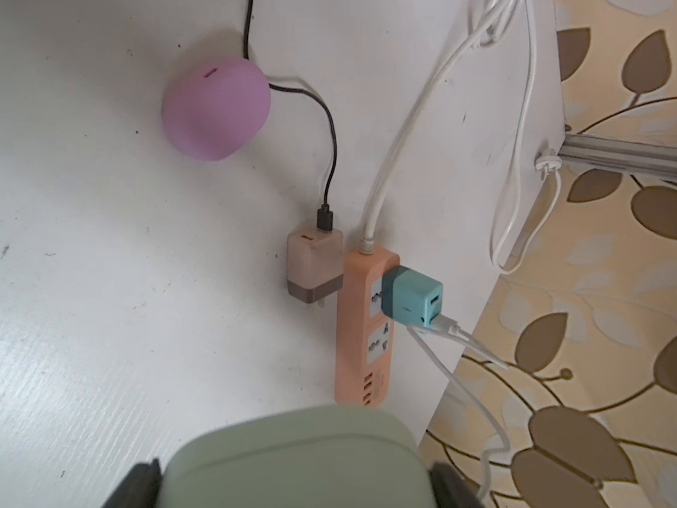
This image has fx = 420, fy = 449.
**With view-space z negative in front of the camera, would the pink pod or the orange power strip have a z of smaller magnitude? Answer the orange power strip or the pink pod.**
the pink pod

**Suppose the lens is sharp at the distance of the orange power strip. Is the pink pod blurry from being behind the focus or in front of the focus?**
in front of the focus

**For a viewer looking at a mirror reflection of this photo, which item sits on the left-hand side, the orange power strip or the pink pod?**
the orange power strip

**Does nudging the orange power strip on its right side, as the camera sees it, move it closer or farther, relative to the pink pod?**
closer

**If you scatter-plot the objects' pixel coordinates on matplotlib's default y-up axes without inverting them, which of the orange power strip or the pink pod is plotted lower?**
the pink pod

